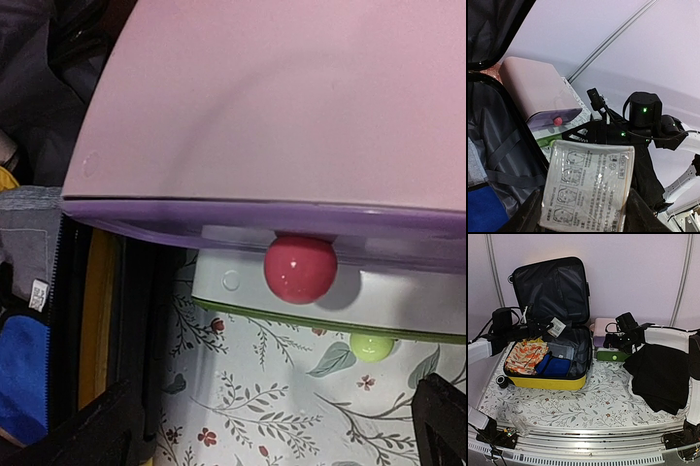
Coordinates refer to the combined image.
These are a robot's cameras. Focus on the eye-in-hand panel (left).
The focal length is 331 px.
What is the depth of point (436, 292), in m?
0.122
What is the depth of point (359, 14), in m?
0.077
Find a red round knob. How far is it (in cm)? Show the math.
Location: (300, 269)
Edge pixels: (265, 267), (336, 272)
Size in pixels = √((336 − 265)² + (272 − 267)²) = 71 px
Real size ≈ 2.2 cm
Depth = focal length × real size ÷ size in pixels = 331 × 2.2 ÷ 71 = 10.3 cm
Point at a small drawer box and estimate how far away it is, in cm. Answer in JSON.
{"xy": [349, 108], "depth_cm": 7.2}
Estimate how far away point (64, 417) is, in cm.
13.0
